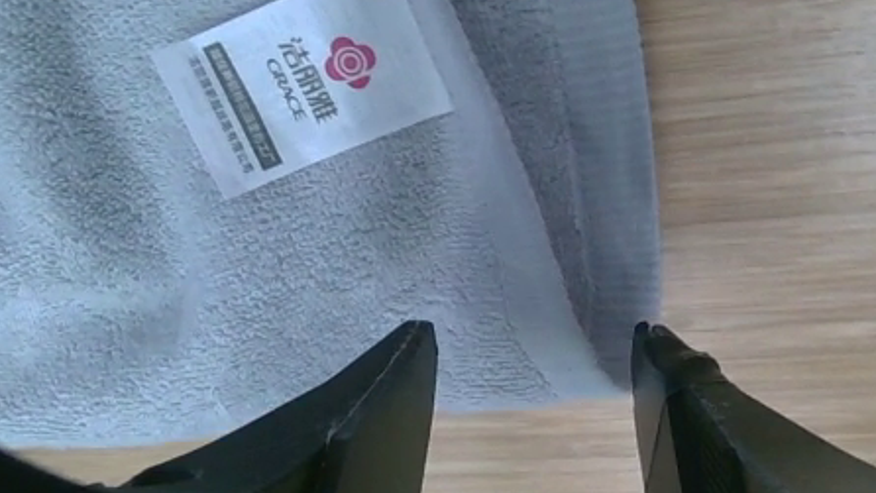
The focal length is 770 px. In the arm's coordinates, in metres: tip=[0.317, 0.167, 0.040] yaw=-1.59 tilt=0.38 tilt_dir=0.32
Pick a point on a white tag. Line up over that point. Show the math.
White tag: at (321, 71)
Spot straight below the gripper: (541, 301)
Gap right in the picture ≈ -0.043 m
Gap up in the picture ≈ 0.047 m
Picture right, in the arm's axes = (cos(yaw), sin(yaw)) = (cos(-1.59), sin(-1.59)) = (-0.019, -1.000)
Picture up, in the arm's axes = (-sin(yaw), cos(yaw)) = (1.000, -0.019)
Move = gap right × picture right + gap up × picture up = -0.043 × (-0.019, -1.000) + 0.047 × (1.000, -0.019) = (0.048, 0.042) m
New position = tip + move = (0.317, 0.167) + (0.048, 0.042) = (0.365, 0.209) m
Distance to move = √(0.048² + 0.042²) = 0.064 m
Already lined up (within 0.02 m)? 0.064 ≥ 0.02, so no
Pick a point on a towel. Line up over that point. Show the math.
Towel: at (107, 303)
Spot straight below the gripper: (541, 301)
Gap right in the picture ≈ -0.097 m
Gap up in the picture ≈ -0.006 m
Picture right, in the arm's axes = (cos(yaw), sin(yaw)) = (cos(-1.59), sin(-1.59)) = (-0.019, -1.000)
Picture up, in the arm's axes = (-sin(yaw), cos(yaw)) = (1.000, -0.019)
Move = gap right × picture right + gap up × picture up = -0.097 × (-0.019, -1.000) + (-0.006) × (1.000, -0.019) = (-0.004, 0.097) m
New position = tip + move = (0.317, 0.167) + (-0.004, 0.097) = (0.313, 0.264) m
Distance to move = √((-0.004)² + 0.097²) = 0.097 m
Already lined up (within 0.02 m)? 0.097 ≥ 0.02, so no
